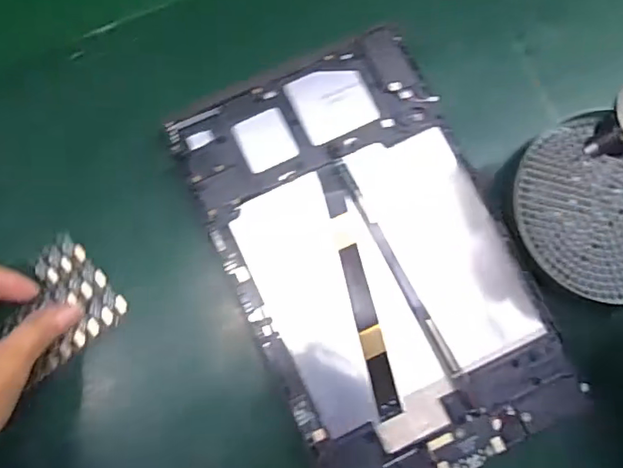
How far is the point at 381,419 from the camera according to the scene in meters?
0.289

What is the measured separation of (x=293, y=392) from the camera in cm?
28.9

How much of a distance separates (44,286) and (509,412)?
0.271 metres

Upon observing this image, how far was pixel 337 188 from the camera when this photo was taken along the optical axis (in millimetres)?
311

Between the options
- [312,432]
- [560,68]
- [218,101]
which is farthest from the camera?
[560,68]

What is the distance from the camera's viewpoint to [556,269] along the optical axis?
32.8 cm

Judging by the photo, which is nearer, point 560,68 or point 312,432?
point 312,432

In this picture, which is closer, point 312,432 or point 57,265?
point 312,432

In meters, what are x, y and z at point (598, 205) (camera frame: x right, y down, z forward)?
(0.172, -0.017, 0.336)

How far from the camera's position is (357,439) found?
0.937ft

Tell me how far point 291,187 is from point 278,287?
5.7 centimetres

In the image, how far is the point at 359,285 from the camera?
0.992ft

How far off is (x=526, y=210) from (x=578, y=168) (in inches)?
1.62

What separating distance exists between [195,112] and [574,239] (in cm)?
23.6

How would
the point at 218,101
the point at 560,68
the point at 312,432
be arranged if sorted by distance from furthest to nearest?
1. the point at 560,68
2. the point at 218,101
3. the point at 312,432

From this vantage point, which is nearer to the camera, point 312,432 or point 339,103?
point 312,432

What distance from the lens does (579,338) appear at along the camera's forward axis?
30.9 cm

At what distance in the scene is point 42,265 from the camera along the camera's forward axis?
12.45 inches

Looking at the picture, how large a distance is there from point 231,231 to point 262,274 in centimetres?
3.0

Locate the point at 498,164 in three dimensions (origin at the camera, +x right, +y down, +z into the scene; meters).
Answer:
(0.107, -0.040, 0.319)

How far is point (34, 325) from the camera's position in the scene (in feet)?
0.939

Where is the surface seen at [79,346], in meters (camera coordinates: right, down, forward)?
(-0.135, 0.066, 0.311)

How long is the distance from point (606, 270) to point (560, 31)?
0.156 metres
